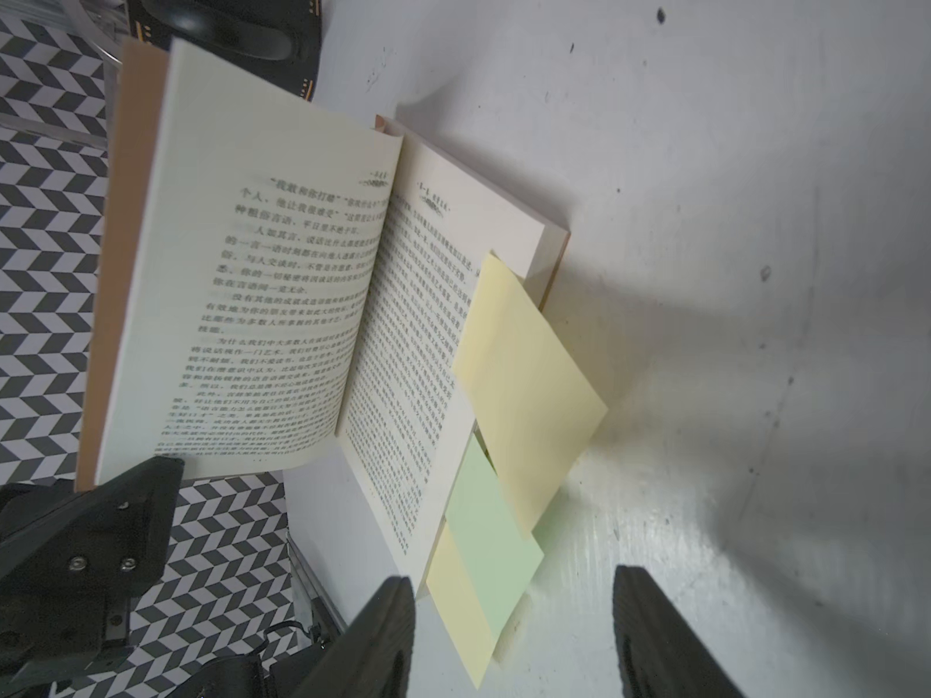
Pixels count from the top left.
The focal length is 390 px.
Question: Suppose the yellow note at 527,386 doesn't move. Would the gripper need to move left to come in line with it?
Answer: no

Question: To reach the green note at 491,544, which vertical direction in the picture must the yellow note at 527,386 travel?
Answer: down

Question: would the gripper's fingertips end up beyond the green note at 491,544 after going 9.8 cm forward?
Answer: yes

